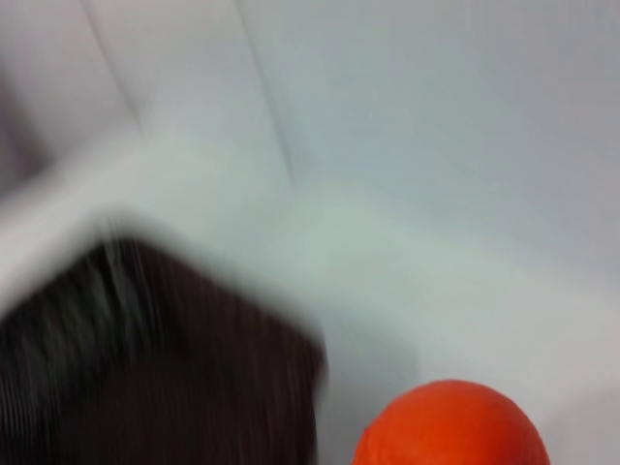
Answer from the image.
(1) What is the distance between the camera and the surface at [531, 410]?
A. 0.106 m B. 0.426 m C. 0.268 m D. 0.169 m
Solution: B.
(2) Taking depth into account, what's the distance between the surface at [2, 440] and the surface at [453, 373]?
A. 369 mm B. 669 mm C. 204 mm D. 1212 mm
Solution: A.
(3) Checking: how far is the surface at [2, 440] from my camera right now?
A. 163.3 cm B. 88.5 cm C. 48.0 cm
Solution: C.
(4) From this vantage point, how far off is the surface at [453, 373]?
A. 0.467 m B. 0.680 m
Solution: A.
